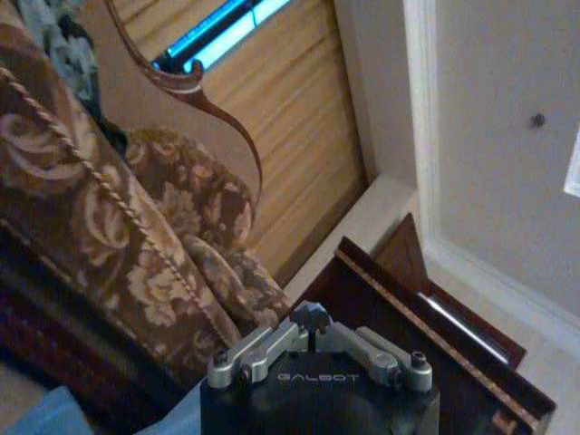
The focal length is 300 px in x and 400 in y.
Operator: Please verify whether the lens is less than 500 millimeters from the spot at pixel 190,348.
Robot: No
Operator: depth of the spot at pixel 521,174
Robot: It's 230.3 centimeters away.
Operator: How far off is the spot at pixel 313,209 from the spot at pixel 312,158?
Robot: About 48.1 centimeters apart.
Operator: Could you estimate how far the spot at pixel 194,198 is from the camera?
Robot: The camera is 147.5 centimeters from the spot at pixel 194,198.
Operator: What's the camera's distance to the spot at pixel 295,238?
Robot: Maybe 337.4 centimeters.
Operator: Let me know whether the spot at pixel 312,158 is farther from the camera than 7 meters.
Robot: No
